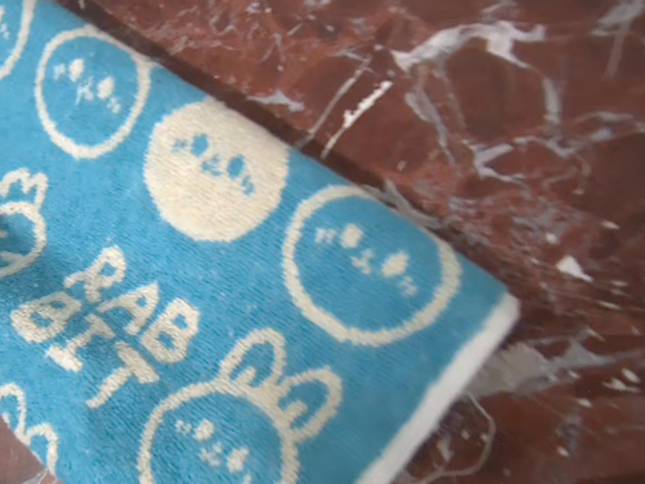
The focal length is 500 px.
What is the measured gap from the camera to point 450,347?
0.16 m

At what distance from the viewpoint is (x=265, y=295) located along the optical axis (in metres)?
0.17

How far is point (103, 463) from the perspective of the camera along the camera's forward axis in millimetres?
143

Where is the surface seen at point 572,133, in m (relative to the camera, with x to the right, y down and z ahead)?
(0.071, -0.030, 0.191)

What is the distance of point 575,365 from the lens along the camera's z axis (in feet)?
0.59

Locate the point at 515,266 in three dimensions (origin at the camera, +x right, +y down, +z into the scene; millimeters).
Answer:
(56, 8, 186)

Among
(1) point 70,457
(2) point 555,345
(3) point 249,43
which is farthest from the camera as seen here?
(3) point 249,43

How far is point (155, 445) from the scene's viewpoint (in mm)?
147

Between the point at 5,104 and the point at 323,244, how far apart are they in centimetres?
14.1

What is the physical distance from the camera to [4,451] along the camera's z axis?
0.18 m

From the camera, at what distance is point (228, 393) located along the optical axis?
0.525 ft

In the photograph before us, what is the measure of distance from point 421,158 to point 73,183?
0.13 m

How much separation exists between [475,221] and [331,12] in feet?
0.28

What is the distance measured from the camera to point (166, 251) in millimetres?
175

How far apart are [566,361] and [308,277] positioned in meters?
0.08

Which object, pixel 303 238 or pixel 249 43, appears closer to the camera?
pixel 303 238

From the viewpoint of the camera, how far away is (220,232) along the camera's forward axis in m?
0.17

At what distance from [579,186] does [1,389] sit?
19.8 cm

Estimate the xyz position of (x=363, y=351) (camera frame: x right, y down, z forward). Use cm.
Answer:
(1.1, 3.2, 16.5)

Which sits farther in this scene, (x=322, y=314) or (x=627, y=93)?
(x=627, y=93)

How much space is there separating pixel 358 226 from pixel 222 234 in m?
0.04

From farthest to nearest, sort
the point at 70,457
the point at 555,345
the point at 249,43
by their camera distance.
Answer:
the point at 249,43
the point at 555,345
the point at 70,457

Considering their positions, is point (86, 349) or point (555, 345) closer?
point (86, 349)
